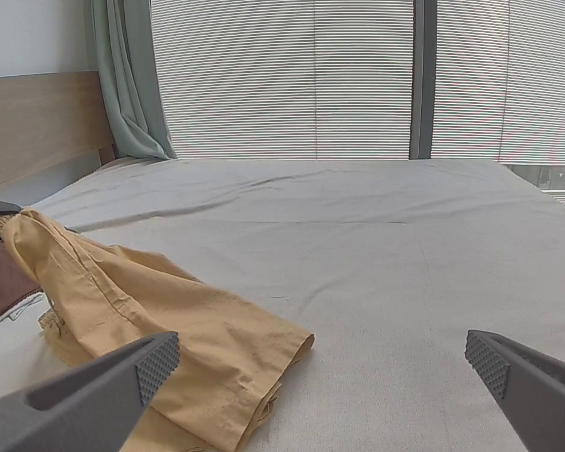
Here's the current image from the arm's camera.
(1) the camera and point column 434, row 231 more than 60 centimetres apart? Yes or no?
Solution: yes
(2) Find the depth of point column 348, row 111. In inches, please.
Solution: 55.7 inches
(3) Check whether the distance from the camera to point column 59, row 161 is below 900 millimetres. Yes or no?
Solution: no
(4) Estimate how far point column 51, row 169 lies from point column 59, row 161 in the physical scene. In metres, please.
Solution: 0.060 metres
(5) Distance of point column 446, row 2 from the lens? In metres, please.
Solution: 1.041 metres
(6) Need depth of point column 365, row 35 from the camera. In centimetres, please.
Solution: 125.3 centimetres
